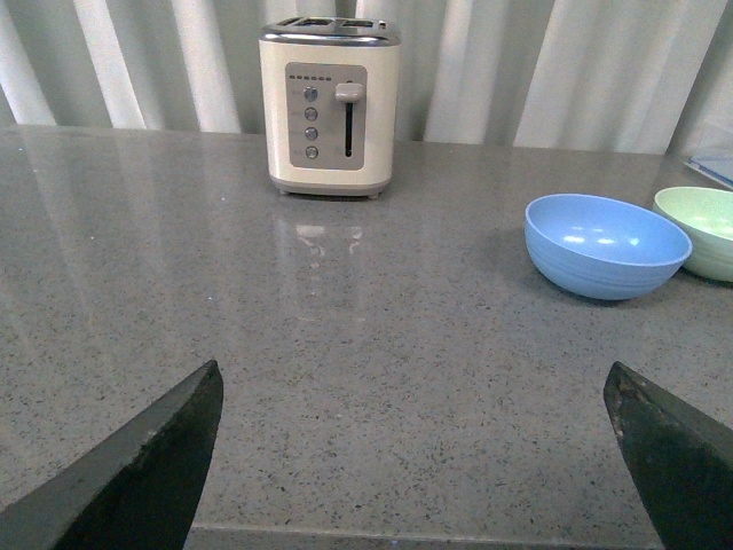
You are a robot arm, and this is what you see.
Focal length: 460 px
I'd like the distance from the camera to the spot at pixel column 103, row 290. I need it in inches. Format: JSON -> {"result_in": 14.9}
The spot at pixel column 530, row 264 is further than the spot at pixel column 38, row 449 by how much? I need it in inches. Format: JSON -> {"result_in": 7.6}
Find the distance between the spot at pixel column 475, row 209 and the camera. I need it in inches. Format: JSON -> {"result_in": 21.7}
